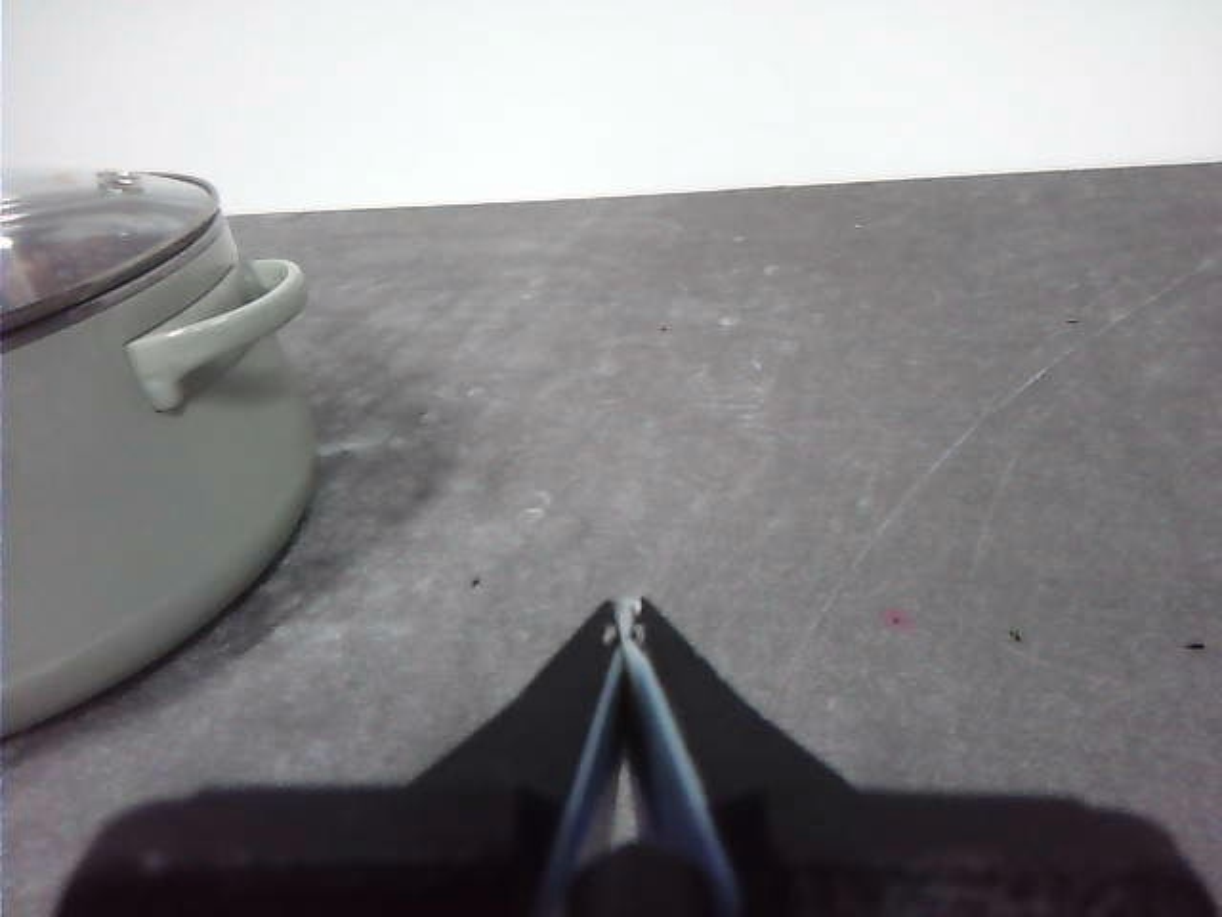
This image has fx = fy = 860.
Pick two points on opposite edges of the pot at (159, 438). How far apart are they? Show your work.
Real size ≈ 19.4 cm
Edge pixels: (156, 174), (156, 656)
Apparent size = 656 − 174 = 482 px
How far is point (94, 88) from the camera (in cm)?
83.7
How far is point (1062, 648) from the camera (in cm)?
27.6
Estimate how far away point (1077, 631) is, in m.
0.28
